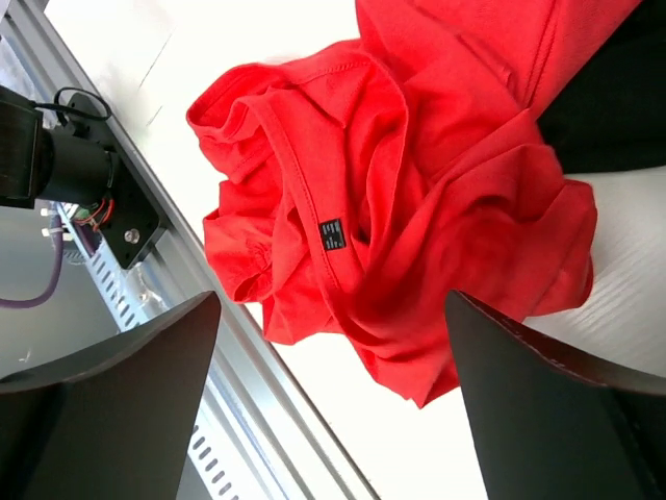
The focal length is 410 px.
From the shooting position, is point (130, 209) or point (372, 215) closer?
point (372, 215)

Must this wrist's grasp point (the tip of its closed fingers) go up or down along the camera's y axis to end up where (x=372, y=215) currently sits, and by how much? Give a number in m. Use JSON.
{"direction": "up", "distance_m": 0.038}

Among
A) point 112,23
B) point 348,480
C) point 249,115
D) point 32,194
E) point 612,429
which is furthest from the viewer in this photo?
point 112,23

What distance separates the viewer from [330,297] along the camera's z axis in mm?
221

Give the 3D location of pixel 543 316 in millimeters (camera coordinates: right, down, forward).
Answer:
(119, 35, 229)

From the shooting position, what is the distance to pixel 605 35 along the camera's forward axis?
193mm

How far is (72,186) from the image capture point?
352mm

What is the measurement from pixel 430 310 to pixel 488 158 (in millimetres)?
78

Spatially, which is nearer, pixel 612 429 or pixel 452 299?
pixel 612 429

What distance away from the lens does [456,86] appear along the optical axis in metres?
0.20

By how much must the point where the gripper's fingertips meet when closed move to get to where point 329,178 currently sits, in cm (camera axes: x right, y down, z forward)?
(-0.1, -5.8, 6.7)

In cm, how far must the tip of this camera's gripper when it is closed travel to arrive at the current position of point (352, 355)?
14.3

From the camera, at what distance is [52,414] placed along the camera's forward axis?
0.06 m

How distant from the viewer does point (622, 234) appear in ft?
0.70

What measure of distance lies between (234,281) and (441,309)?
138mm

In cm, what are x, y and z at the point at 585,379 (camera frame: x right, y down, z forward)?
(4.5, 2.2, 7.1)

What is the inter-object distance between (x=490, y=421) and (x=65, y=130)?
0.47m

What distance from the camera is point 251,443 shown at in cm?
31.7

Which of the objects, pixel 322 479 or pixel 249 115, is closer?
pixel 249 115

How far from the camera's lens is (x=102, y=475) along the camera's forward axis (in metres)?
0.08

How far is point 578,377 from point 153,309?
1.193 ft

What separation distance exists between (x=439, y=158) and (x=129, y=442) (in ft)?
0.60

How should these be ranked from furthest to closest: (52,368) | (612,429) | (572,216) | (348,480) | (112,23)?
(112,23), (348,480), (572,216), (52,368), (612,429)

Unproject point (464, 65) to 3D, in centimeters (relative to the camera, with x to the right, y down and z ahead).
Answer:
(6.4, -9.3, 19.6)

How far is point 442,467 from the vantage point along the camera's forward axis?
252 millimetres

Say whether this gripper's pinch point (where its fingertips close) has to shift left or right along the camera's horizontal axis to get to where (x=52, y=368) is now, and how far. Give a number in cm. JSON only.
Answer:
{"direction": "left", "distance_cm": 5.6}

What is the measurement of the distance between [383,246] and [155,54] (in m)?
0.33
